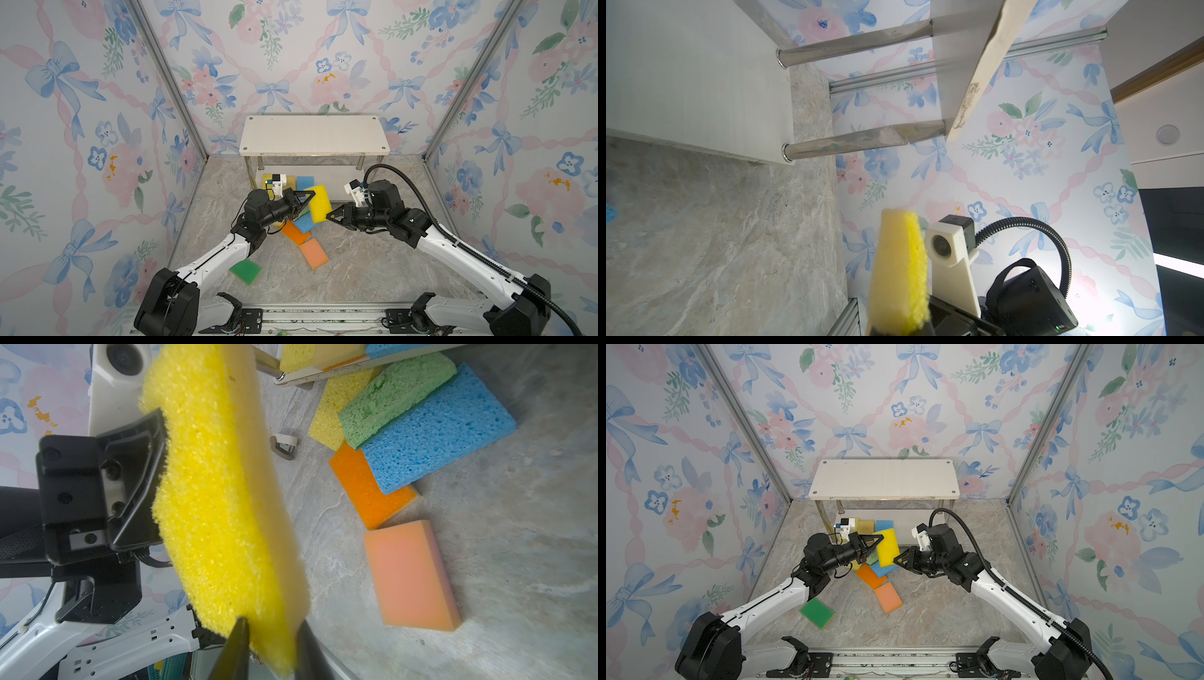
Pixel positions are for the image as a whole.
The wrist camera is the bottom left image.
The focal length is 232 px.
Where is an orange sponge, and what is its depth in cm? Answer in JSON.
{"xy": [366, 491], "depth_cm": 30.3}
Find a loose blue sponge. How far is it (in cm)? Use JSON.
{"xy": [438, 430], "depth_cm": 23.5}
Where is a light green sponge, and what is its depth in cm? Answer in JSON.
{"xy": [398, 395], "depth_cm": 24.8}
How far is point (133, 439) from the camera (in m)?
0.121
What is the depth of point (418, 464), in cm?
24.2
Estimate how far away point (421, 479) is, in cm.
26.8
